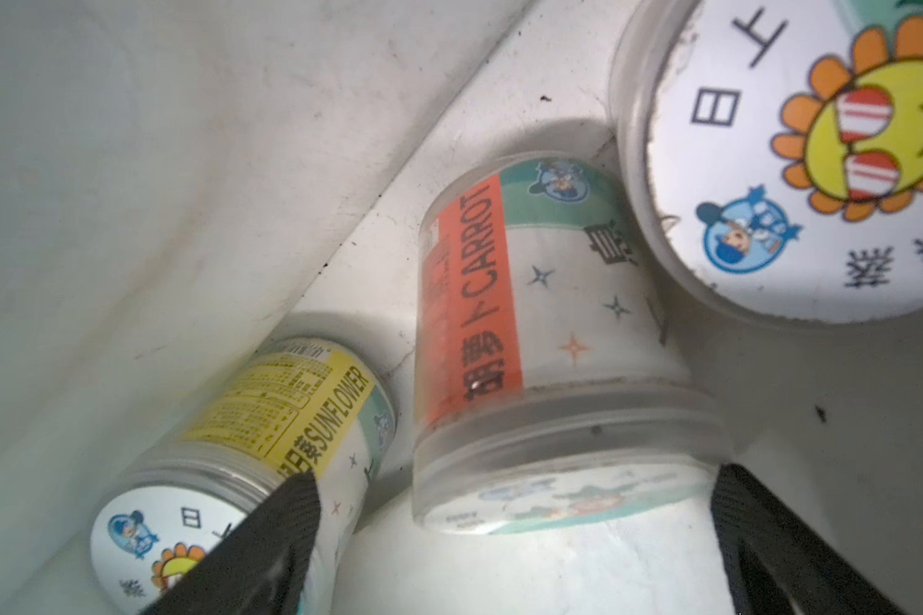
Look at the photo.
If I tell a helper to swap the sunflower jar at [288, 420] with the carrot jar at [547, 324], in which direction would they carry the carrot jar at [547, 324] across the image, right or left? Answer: left
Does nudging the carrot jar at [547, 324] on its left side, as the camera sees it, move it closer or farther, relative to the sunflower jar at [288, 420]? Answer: farther
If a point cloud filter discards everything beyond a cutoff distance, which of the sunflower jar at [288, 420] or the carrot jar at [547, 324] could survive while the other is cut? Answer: the carrot jar
